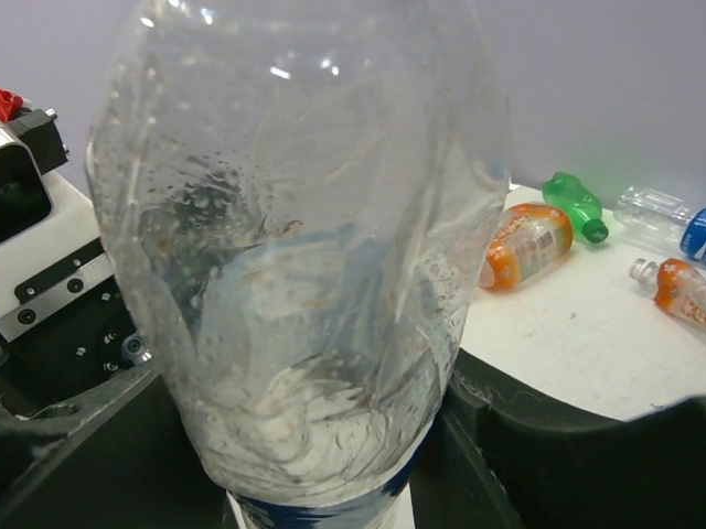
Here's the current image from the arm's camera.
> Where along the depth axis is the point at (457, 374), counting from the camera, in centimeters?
9.4 cm.
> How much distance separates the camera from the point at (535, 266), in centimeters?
67.4 cm.
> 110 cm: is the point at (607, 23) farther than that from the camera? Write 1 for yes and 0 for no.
0
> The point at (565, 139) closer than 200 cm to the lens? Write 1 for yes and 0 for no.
1
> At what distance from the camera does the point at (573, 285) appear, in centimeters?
66.5 cm.
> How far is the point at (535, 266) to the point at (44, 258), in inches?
24.3 in.
